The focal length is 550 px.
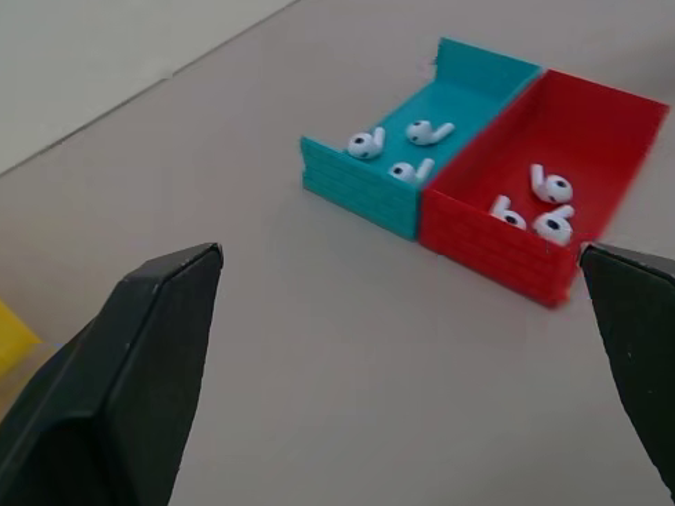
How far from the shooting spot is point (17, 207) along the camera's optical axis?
0.967 ft

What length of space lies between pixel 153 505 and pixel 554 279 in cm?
19.4

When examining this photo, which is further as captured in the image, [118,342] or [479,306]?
[479,306]

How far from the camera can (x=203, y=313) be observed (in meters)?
0.093

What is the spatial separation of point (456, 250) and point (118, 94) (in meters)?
0.266

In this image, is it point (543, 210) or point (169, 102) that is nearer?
point (543, 210)

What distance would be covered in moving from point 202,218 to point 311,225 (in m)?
0.057

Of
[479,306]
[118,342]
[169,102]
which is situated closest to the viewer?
[118,342]

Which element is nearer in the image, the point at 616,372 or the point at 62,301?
the point at 616,372

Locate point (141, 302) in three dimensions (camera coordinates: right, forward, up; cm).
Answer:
(-2.6, 7.3, -0.7)

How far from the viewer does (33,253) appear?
270mm

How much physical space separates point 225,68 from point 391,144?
0.514ft

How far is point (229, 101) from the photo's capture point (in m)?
0.366

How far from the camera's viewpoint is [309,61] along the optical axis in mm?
402

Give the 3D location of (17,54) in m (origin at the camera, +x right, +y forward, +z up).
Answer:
(-0.251, 0.424, 0.157)

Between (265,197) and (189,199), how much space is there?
0.041m

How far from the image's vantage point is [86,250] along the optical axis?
0.885ft

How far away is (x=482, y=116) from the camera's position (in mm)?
338

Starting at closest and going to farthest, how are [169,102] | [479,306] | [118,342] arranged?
1. [118,342]
2. [479,306]
3. [169,102]

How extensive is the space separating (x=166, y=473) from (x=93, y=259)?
213 mm

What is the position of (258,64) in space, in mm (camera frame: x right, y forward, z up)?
(-58, 402, 141)

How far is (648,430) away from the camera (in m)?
0.080

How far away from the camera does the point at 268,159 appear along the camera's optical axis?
0.318 m
